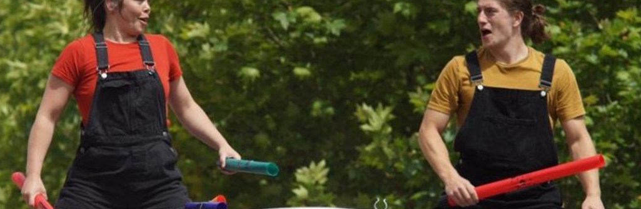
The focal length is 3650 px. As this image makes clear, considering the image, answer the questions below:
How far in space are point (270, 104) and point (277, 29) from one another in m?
1.22

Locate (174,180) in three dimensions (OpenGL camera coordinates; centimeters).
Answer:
(-51, -27, -1278)

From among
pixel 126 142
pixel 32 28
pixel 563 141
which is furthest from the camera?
pixel 32 28

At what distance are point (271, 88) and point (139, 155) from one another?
14.4 metres

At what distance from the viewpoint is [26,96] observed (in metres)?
34.1

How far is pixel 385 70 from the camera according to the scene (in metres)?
26.0

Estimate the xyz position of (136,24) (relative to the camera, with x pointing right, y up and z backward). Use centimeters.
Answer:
(-64, 28, -1272)

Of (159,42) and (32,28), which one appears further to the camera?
(32,28)

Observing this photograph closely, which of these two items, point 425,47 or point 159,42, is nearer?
point 159,42

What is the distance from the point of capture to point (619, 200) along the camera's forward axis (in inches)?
947

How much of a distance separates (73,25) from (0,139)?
5.23 m

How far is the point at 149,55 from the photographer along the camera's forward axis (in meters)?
12.7

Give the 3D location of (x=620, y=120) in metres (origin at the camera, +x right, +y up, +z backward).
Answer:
(1.90, -0.10, -23.12)

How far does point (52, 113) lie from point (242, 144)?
14.6 metres

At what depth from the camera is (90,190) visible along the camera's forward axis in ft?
41.3

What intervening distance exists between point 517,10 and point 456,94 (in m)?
0.47

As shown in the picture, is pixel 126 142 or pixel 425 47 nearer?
pixel 126 142

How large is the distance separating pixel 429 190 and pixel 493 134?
35.1ft

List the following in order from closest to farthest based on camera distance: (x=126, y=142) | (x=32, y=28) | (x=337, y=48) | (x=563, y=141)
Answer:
(x=126, y=142) < (x=563, y=141) < (x=337, y=48) < (x=32, y=28)

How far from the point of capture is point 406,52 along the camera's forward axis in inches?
965

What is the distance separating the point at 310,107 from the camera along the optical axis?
26609 mm

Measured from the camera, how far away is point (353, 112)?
26611 millimetres

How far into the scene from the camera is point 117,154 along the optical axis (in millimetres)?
12528
